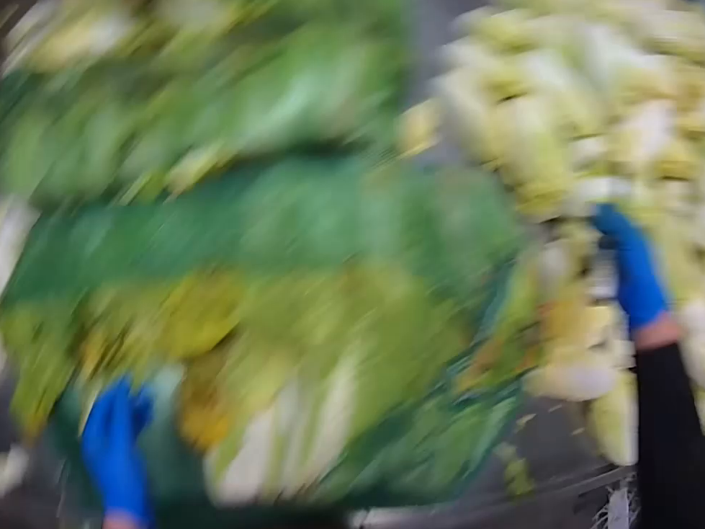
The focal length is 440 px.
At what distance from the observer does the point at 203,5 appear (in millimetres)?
681

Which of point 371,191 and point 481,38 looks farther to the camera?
point 481,38

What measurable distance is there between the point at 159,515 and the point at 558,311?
0.670 meters

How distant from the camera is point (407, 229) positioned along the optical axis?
54.1cm

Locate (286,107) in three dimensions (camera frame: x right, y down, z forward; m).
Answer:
(-0.087, -0.209, 0.559)

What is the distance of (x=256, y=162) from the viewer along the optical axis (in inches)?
22.40

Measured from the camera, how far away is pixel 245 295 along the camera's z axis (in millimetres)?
506

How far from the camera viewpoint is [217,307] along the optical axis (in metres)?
0.488

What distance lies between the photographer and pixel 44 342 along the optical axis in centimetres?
46.6

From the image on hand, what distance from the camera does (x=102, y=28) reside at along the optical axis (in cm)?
64.4

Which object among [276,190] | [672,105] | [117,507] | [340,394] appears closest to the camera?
[117,507]

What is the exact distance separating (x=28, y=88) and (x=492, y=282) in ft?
2.674

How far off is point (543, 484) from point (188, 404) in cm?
59.8

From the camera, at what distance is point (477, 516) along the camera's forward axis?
0.619m

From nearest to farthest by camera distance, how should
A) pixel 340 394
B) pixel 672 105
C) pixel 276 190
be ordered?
pixel 340 394, pixel 276 190, pixel 672 105

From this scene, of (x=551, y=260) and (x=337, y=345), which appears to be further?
(x=551, y=260)

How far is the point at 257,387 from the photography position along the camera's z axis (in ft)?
1.721

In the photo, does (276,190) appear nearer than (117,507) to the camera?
No

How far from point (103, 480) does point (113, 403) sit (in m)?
0.084

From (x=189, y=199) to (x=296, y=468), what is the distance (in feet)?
1.162

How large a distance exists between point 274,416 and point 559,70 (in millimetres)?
707

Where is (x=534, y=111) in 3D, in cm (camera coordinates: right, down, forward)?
(31.2, -25.3, 67.0)

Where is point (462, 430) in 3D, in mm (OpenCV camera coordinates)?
(135, 204, 503)
